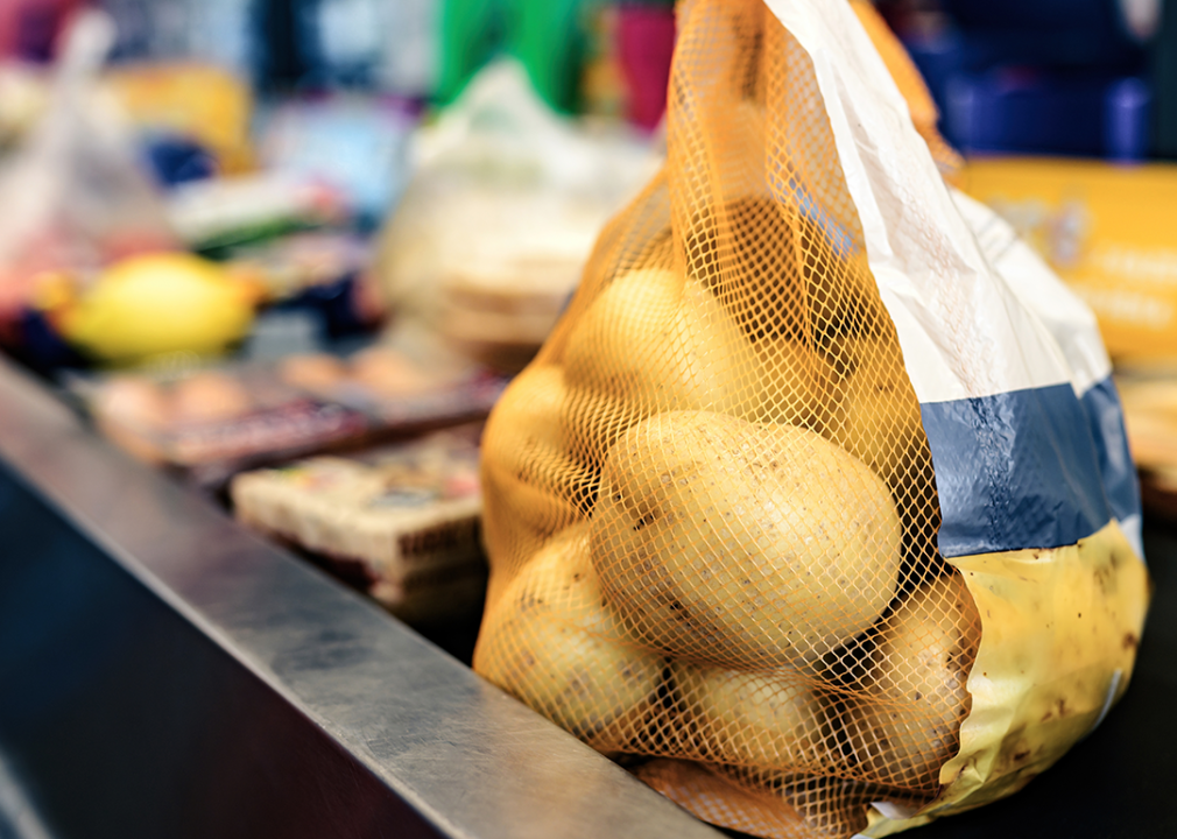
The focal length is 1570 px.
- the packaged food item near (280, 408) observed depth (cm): 82.9
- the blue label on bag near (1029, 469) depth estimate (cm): 51.1
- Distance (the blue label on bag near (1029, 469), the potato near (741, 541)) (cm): 10.0
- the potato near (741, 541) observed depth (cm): 49.2
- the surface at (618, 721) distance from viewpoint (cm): 52.6
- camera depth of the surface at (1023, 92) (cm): 106.8
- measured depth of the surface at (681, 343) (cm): 52.6
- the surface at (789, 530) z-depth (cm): 49.3
